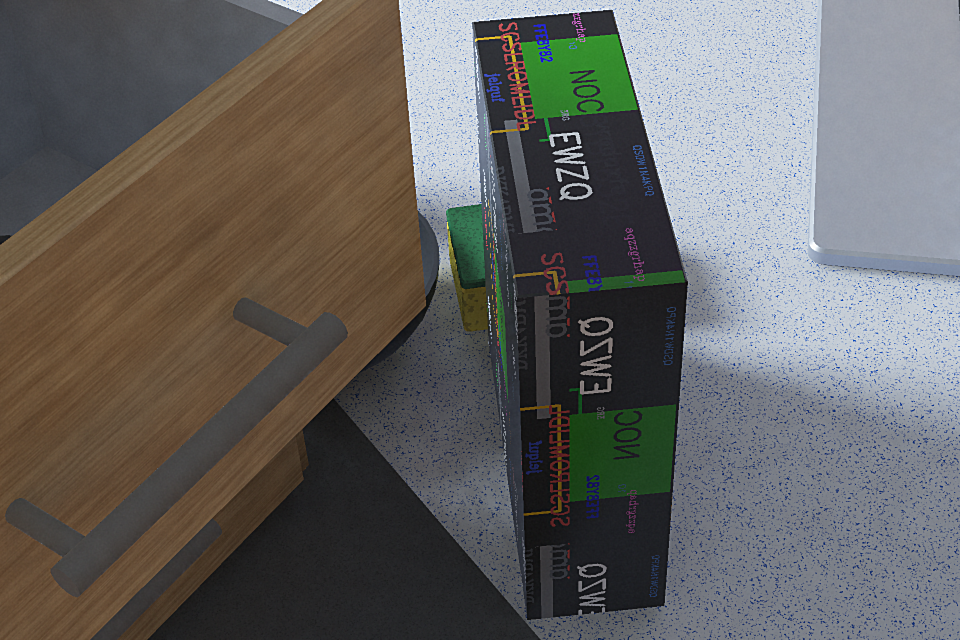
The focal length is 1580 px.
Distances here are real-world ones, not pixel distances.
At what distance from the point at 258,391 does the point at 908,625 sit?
0.365 m

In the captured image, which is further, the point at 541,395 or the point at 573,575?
the point at 573,575

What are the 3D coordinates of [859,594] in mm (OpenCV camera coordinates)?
(172, 125, 715)

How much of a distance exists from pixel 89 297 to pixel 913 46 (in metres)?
0.692

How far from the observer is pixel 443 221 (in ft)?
2.983

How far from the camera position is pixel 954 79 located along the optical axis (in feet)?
3.168

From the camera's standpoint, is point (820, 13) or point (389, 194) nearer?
point (389, 194)

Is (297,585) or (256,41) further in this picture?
(297,585)

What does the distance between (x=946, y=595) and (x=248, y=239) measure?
1.278ft

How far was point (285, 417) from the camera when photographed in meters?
0.552

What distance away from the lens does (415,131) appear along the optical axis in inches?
38.19

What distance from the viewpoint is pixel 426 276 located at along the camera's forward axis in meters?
0.828

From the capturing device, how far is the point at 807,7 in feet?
3.437

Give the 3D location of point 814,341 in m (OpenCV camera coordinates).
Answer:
(0.176, 0.011, 0.829)

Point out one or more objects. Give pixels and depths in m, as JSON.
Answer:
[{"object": "box", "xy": [579, 311], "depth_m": 0.577}]

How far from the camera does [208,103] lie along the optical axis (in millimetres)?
458

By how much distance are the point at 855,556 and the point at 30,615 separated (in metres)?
0.403

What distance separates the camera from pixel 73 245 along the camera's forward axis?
42.5 cm
